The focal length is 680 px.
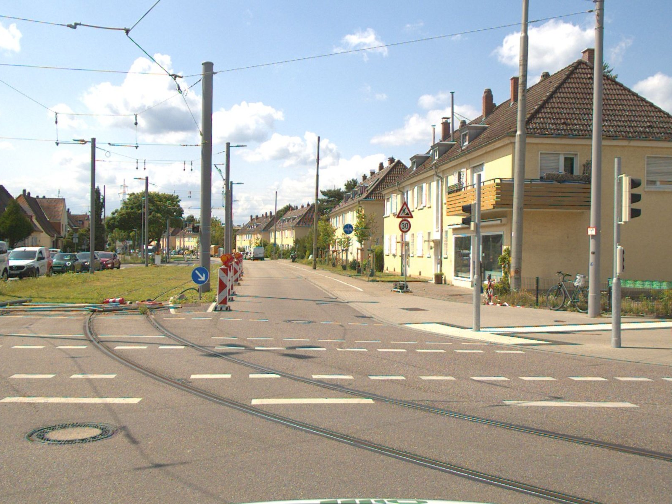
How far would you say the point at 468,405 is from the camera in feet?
23.3

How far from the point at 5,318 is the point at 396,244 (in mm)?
36307

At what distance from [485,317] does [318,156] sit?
47.6 meters

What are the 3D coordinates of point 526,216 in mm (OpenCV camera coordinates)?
(7908, -1403, 28200)

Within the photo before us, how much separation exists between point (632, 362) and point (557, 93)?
21233 millimetres

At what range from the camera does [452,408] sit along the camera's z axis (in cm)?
701

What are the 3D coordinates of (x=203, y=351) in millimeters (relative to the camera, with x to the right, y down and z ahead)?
(-2111, 1510, 10773)

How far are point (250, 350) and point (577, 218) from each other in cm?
2096

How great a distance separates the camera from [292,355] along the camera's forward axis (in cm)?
1067

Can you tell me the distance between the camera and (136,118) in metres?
26.1

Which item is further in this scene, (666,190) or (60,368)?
(666,190)

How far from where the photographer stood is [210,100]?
26444 mm

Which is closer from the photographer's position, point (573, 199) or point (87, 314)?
point (87, 314)

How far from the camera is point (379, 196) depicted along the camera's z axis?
6536cm

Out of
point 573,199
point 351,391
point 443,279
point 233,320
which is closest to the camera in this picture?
point 351,391

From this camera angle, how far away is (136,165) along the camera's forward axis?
45.3 metres

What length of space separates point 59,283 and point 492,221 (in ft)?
68.5

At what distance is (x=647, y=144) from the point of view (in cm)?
2855

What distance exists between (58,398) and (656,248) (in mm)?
27412

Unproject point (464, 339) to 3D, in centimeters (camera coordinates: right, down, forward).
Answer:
(266, 172, 1405)

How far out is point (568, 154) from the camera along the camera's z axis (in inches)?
1124

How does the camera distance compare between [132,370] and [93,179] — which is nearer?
[132,370]

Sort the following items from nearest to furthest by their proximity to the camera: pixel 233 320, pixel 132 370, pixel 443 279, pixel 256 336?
1. pixel 132 370
2. pixel 256 336
3. pixel 233 320
4. pixel 443 279
